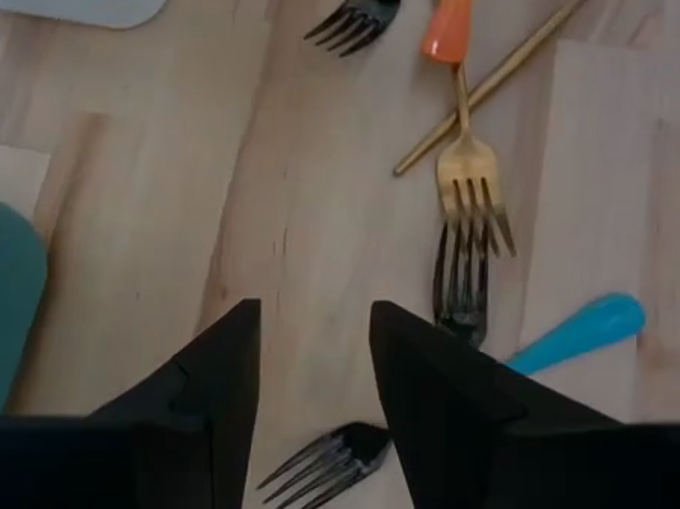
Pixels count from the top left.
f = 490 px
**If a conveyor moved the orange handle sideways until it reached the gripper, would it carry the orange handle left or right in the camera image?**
left

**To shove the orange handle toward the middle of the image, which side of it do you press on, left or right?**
right

